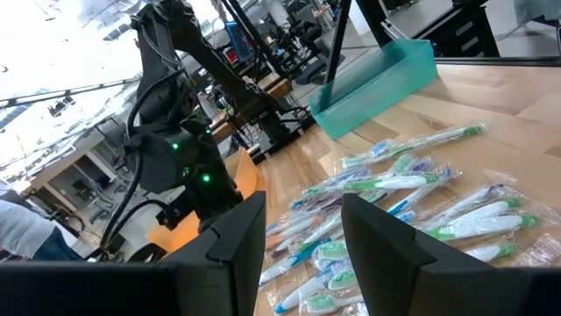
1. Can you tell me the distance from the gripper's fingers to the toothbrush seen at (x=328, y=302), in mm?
209 mm.
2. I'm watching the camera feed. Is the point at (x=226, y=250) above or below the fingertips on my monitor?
Below.
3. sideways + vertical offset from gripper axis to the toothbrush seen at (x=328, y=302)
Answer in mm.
Right: 34 mm, down: 170 mm.
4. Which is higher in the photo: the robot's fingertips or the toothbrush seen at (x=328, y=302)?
The robot's fingertips.
